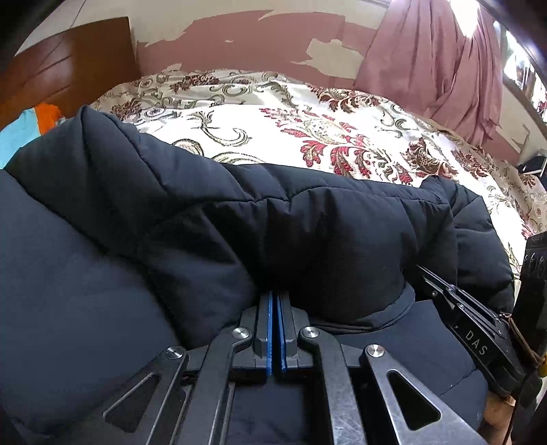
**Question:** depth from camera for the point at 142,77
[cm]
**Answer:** 60.9

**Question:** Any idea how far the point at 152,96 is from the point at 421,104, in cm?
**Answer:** 100.7

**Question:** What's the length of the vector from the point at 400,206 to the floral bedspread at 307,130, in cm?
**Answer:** 13.4

